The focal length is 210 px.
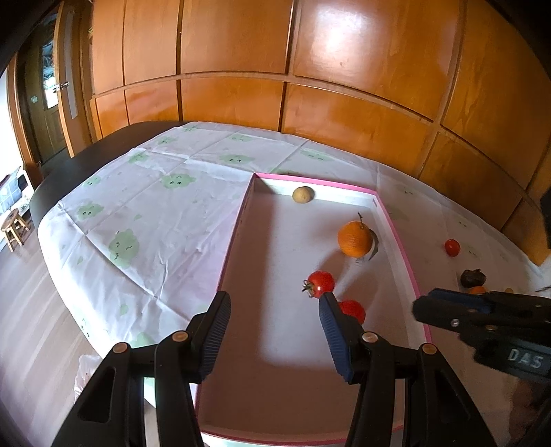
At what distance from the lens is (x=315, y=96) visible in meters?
0.419

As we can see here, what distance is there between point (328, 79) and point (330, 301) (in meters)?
0.499

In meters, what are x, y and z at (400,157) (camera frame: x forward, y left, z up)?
(0.429, -0.314, 0.205)

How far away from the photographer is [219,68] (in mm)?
438

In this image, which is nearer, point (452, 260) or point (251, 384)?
point (251, 384)

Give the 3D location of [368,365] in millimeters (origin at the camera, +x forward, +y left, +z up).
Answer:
(61, -34, -45)

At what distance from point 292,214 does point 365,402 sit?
0.242 meters

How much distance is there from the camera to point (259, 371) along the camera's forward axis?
0.141 meters

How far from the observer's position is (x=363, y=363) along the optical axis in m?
0.063

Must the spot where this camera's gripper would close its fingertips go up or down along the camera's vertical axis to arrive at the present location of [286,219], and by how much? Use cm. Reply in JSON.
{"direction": "up", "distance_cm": 6.1}

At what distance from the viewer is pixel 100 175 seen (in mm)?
327

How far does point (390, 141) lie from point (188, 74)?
622 mm

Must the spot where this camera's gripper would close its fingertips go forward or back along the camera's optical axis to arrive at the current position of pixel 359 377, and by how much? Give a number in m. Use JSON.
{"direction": "back", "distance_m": 0.071}

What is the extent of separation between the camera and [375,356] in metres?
0.062

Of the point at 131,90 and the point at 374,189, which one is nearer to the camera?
the point at 374,189

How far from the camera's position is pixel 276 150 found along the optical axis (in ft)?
1.345

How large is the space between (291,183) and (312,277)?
0.508 feet

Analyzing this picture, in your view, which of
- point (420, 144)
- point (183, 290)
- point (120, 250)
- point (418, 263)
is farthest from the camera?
point (420, 144)

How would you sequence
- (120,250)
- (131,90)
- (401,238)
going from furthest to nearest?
1. (131,90)
2. (401,238)
3. (120,250)

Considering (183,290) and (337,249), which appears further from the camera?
(337,249)

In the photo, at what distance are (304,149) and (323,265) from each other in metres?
0.309

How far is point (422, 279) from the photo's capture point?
22.1cm

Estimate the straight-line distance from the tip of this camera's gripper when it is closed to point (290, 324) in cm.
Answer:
5.8

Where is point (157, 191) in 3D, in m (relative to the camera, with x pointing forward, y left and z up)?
(0.293, 0.185, 0.077)

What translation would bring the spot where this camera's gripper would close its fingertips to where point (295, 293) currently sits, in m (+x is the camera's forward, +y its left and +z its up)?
(0.062, -0.021, -0.015)

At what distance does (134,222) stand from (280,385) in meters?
0.260

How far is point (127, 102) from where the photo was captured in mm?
608
